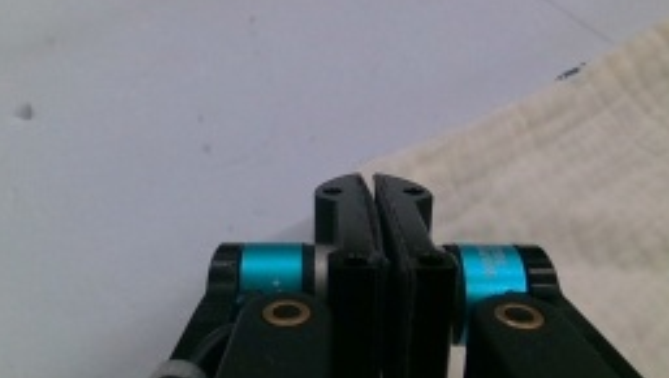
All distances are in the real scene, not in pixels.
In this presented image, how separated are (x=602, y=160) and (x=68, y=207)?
164mm

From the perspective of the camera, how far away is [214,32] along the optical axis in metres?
0.20

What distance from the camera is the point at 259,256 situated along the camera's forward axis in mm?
83

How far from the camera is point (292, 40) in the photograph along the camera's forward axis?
0.674ft

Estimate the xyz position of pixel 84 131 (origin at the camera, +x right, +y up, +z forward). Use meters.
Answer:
(-0.077, 0.018, 0.172)

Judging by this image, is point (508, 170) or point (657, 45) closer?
point (508, 170)

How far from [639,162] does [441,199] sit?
7.0cm

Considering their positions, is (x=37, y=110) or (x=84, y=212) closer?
(x=84, y=212)

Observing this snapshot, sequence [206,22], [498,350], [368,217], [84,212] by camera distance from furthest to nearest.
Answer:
1. [206,22]
2. [84,212]
3. [368,217]
4. [498,350]

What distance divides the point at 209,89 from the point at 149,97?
2.0cm

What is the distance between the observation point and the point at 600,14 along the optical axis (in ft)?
0.76

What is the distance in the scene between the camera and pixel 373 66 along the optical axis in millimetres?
201

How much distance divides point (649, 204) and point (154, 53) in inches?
6.63

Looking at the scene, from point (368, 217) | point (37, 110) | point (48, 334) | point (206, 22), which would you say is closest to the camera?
point (368, 217)

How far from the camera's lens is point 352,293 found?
7.7 cm

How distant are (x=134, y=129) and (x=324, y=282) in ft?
0.38

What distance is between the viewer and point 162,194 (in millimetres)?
161

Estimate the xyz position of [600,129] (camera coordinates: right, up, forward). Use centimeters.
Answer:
(8.9, 2.0, 19.4)

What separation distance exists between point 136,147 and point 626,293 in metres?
0.15

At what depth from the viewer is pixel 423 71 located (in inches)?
7.94

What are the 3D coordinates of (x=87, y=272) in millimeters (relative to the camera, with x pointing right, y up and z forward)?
(-65, -22, 144)

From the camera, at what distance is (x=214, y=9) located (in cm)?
21.2

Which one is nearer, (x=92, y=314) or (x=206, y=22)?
(x=92, y=314)
